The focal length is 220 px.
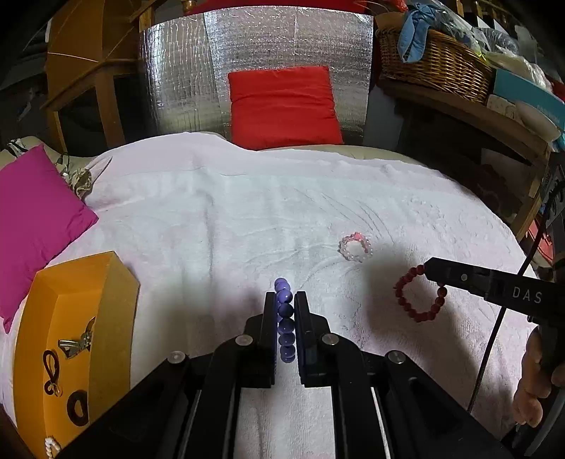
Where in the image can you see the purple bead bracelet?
(285, 320)

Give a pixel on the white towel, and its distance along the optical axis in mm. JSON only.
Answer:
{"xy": [247, 212], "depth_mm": 336}

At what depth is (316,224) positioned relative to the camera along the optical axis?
1.012ft

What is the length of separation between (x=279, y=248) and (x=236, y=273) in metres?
0.06

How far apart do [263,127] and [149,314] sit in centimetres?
66.2

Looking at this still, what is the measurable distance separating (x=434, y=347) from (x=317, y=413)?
0.14 meters

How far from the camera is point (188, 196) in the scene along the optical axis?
1.302ft

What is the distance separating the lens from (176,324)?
0.20m

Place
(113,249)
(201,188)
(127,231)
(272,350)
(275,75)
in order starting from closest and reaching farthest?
1. (272,350)
2. (113,249)
3. (127,231)
4. (201,188)
5. (275,75)

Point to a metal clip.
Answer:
[76, 344]

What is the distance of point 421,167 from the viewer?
49.5 cm

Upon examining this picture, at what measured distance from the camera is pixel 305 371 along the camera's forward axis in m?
0.07

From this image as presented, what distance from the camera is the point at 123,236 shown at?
30.7 cm

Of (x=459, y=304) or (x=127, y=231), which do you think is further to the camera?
(x=127, y=231)

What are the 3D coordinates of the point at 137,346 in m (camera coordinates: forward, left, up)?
(0.175, 0.156, -0.112)

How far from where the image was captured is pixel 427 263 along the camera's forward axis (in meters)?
0.15

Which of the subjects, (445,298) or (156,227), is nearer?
(445,298)

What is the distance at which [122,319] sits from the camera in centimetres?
17.4

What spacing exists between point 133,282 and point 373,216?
352mm

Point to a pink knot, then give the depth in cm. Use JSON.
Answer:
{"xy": [358, 236], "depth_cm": 28.1}

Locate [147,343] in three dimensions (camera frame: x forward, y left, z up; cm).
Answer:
(18.0, 14.4, -10.7)
